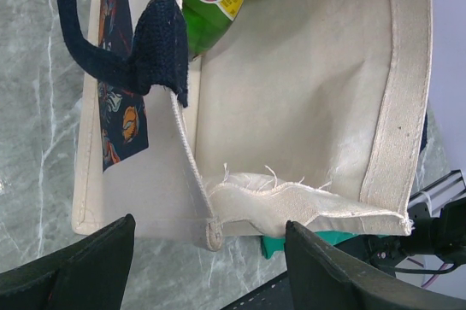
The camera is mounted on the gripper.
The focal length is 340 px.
How far from the tips of my gripper is the bag at x=300, y=126?
(1) 27 cm
(2) 11 cm
(3) 17 cm
(4) 7 cm
3

what's the forward distance to the green beverage bottle at x=212, y=1 from the fingertips along the gripper's pointing direction
(1) 25 cm
(2) 15 cm
1

